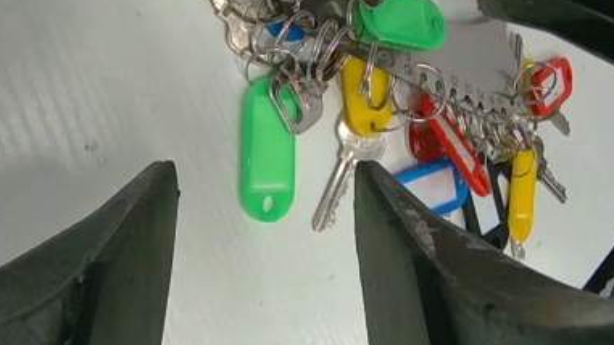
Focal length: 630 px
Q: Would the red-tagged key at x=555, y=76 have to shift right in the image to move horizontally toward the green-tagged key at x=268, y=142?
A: no
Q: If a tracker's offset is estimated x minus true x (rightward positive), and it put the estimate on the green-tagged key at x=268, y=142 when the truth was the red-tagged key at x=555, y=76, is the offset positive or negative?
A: negative
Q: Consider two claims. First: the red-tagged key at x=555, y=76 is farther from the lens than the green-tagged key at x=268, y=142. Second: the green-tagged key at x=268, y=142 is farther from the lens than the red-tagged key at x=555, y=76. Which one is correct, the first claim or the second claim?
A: the first claim
